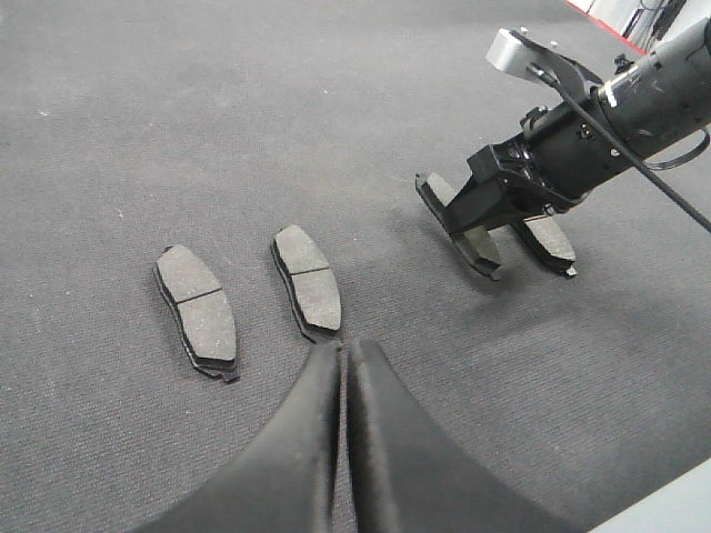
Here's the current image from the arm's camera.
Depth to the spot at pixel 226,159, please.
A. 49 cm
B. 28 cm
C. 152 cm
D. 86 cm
A
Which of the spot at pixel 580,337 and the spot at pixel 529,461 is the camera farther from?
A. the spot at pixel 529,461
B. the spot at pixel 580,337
B
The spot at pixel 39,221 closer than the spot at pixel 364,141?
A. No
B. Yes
B
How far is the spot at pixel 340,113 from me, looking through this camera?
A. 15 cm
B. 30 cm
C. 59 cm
C
